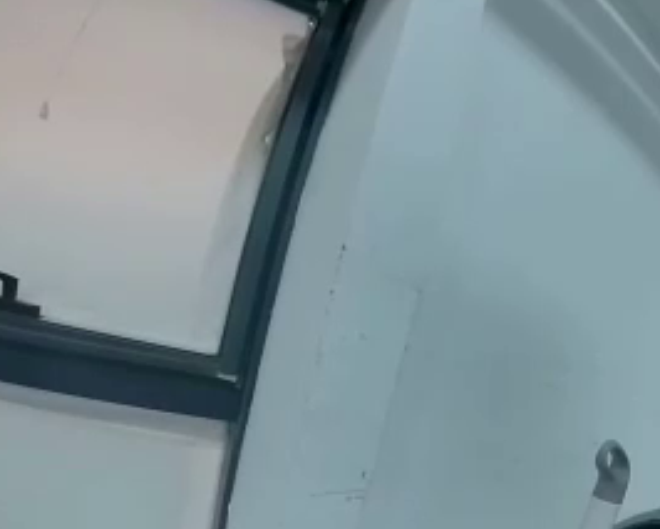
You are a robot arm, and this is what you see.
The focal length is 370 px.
Q1. what is distance of the spot at (440, 448) to the camera
A) 462 mm B) 189 mm C) 296 mm D) 722 mm
A1. A

Q2. Between the spot at (544, 212) and the spot at (217, 259), which is further from where the shot was taken?
A) the spot at (544, 212) B) the spot at (217, 259)
A2. B

Q3. Estimate the camera's range to the spot at (532, 68).
A) 587 mm B) 1206 mm C) 841 mm D) 1729 mm
A3. A

Q4. What is the Euclidean distance between the spot at (532, 68) and the spot at (440, 448)?
A) 1340 mm B) 640 mm
A4. B

